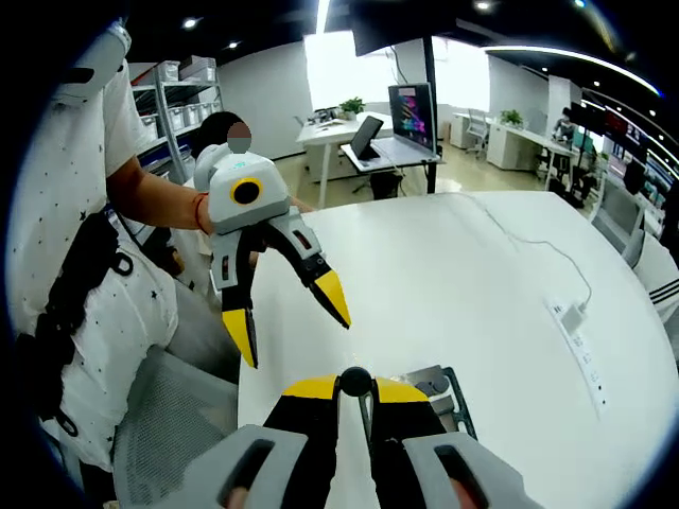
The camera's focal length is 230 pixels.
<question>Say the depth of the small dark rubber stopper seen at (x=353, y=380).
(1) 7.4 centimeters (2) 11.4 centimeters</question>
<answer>2</answer>
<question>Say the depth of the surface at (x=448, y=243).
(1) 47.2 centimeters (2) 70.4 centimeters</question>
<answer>1</answer>
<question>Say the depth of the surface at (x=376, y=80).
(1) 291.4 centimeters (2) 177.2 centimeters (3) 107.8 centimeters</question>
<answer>1</answer>
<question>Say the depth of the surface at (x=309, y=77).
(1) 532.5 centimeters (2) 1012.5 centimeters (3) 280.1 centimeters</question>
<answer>3</answer>
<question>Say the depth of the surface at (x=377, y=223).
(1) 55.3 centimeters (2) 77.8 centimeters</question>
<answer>1</answer>
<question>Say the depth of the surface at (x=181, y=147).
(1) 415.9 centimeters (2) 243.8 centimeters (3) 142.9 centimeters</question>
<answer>3</answer>
